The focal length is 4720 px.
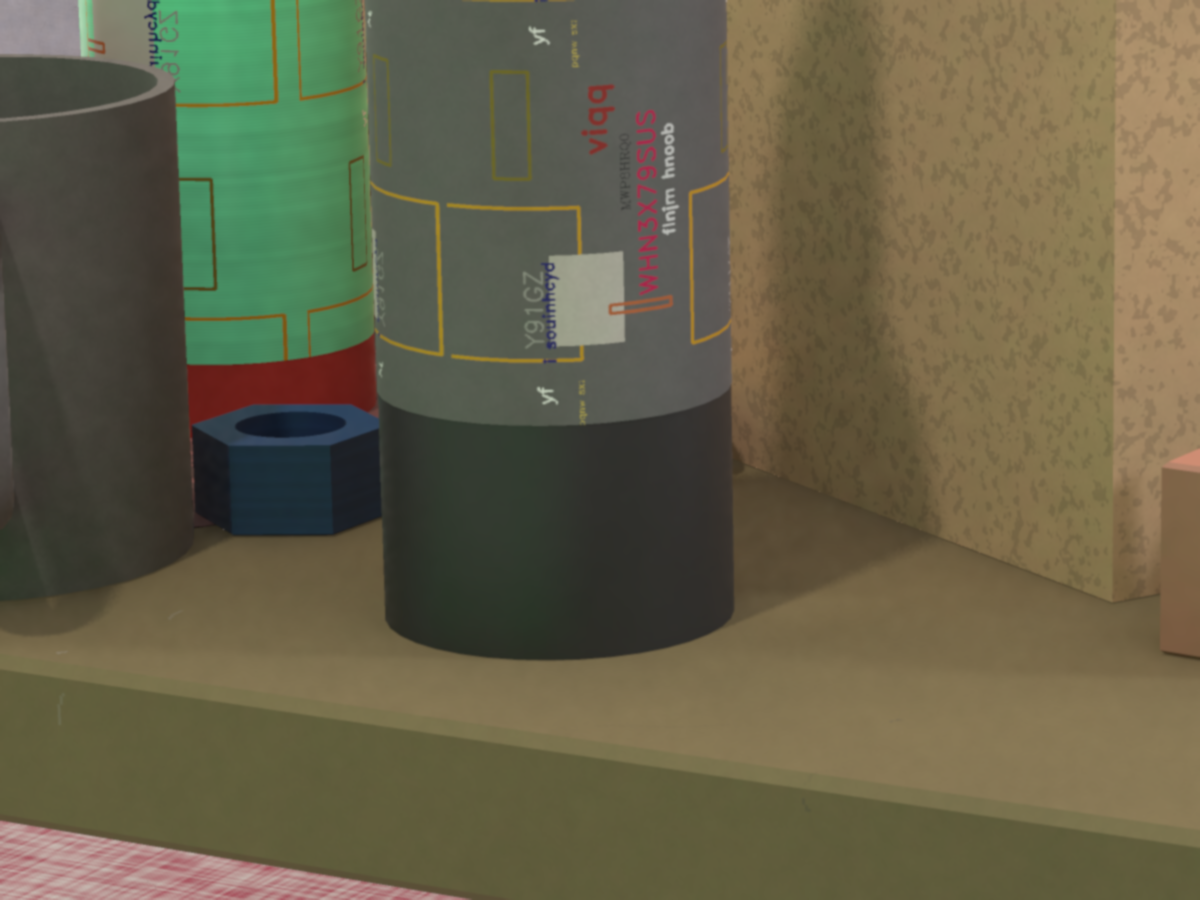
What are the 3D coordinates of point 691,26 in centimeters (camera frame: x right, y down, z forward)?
(1.5, -6.9, 76.8)

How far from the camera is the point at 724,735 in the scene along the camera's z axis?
740 millimetres

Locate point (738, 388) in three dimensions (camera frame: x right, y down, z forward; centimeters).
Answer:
(2.7, -1.2, 90.6)

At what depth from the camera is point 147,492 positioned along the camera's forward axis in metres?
0.836

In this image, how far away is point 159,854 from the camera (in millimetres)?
2917

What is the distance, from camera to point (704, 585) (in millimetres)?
792

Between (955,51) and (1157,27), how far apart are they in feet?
0.160

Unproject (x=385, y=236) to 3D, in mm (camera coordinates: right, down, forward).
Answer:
(-36, -35, 782)

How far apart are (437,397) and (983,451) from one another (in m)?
0.111

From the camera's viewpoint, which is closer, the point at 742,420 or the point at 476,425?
the point at 476,425

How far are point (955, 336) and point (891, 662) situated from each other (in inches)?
3.32

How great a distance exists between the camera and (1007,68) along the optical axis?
813 mm

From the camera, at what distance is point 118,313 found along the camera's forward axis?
0.823 m

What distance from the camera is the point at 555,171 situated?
0.762m

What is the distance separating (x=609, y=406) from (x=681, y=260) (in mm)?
27

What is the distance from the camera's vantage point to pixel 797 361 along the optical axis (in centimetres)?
88.6

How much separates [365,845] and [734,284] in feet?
0.594

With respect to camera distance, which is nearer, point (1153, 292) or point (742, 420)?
point (1153, 292)

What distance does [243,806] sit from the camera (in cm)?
77.2

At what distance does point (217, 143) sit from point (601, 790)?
0.229m

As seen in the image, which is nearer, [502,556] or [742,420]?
[502,556]
